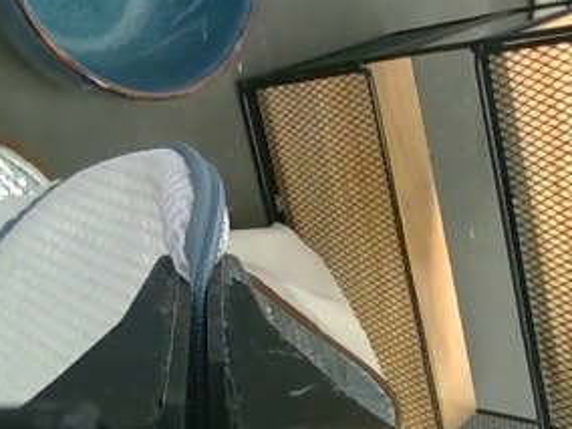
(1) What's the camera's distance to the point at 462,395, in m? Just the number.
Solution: 0.619
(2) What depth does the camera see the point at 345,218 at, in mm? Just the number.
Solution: 439
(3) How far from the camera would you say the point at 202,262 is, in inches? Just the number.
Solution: 5.2
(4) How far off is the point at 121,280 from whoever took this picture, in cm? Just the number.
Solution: 16.5
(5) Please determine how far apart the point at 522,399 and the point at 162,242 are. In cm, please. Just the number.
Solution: 61.3
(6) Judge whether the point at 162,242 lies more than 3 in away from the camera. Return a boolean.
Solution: true
